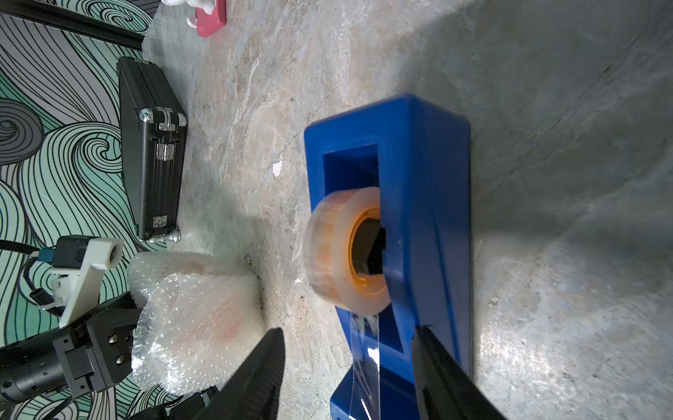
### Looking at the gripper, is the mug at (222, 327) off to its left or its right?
left

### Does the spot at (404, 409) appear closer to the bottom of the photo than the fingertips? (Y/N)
Y

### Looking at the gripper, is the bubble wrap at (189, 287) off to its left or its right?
left

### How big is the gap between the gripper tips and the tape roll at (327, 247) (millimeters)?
around 38 millimeters

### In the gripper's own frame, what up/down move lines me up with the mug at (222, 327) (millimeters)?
down by 123 millimeters

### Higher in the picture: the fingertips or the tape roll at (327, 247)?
the tape roll at (327, 247)

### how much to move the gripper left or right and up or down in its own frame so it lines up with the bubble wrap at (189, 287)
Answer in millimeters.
left by 137 millimeters, down by 65 millimeters

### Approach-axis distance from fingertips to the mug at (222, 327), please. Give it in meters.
around 0.102 meters

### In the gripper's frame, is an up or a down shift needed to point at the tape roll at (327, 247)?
up

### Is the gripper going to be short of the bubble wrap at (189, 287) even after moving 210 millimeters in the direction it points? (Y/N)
N

